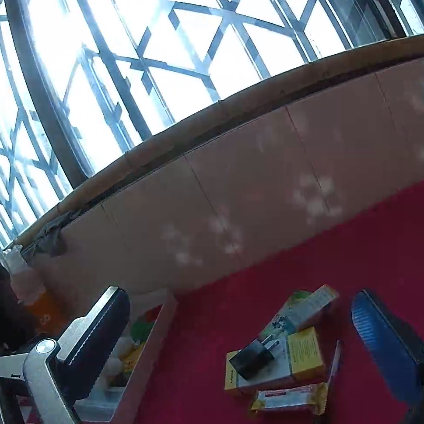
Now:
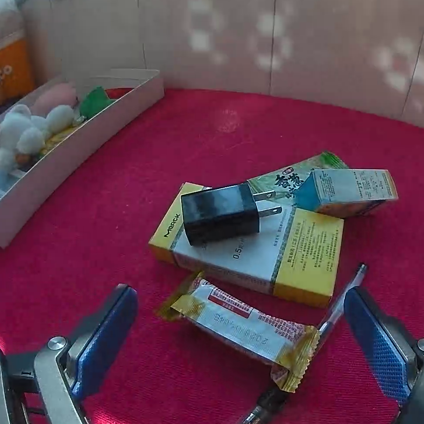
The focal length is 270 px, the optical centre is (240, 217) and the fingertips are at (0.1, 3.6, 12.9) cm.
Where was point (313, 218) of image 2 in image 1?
[298, 335]
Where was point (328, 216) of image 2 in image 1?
[305, 330]
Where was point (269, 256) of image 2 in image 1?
[285, 364]
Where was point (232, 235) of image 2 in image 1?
[262, 366]
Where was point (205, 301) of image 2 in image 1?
[264, 398]
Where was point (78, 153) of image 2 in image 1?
[149, 363]
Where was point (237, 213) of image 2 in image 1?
[259, 354]
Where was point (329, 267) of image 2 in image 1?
[315, 352]
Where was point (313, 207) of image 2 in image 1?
[295, 331]
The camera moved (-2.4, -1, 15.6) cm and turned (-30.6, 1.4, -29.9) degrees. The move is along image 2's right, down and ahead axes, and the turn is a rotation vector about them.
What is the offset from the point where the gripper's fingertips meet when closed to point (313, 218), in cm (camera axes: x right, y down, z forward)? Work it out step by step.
In image 1: (298, 335)
Lens distortion: too large to triangulate
Depth ≈ 17.0 cm
Right of the camera = (x − centre x) × depth ÷ focal length = (313 − 240) × 17.0 ÷ 270 = 4.6 cm
Down from the camera = (y − centre y) × depth ÷ focal length = (218 − 217) × 17.0 ÷ 270 = 0.1 cm
Offset = (right, down, depth) − fingertips = (4.6, 0.1, 17.0) − (0.1, 3.6, 12.9) = (4.5, -3.5, 4.1) cm
Between the fingers? no
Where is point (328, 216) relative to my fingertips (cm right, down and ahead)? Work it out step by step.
In image 1: (305, 330)
Lens distortion: too large to triangulate
Depth ≈ 17.0 cm
Right of the camera ≈ 5.8 cm
Down from the camera ≈ 0.0 cm
Offset = (right, down, depth) − fingertips = (5.8, 0.0, 17.0) − (0.1, 3.6, 12.9) = (5.7, -3.6, 4.1) cm
Between the fingers? no
